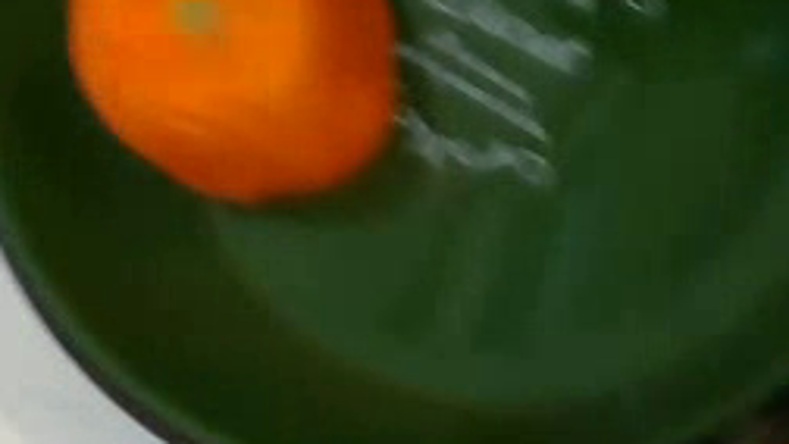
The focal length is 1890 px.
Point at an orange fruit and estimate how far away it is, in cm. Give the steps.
Location: (233, 26)
Opposite edges: (70, 45), (392, 45)
Apparent size = 392 - 70 = 322 px
Real size: about 6.6 cm
Distance from the camera = focal length * real size / apparent size = 1890 * 6.6 / 322 = 38.7 cm
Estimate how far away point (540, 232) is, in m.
0.403
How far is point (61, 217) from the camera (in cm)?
40.3
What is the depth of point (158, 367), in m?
0.391
